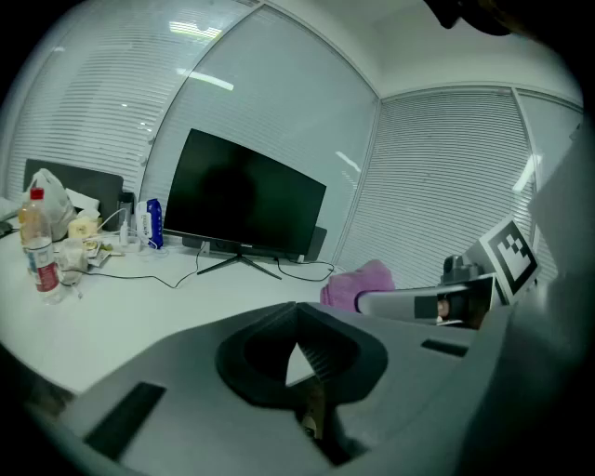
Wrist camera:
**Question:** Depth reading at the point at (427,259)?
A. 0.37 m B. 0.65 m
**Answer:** B

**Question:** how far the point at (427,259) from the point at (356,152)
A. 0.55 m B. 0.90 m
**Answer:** B

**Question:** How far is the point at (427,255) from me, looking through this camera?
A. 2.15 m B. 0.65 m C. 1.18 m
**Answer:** B

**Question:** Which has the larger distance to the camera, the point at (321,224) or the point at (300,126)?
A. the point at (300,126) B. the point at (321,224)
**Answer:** B

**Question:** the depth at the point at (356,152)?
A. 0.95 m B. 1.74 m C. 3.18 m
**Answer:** A

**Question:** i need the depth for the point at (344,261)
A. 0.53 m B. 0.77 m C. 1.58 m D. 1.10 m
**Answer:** D

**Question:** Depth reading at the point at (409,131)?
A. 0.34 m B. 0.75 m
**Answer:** B

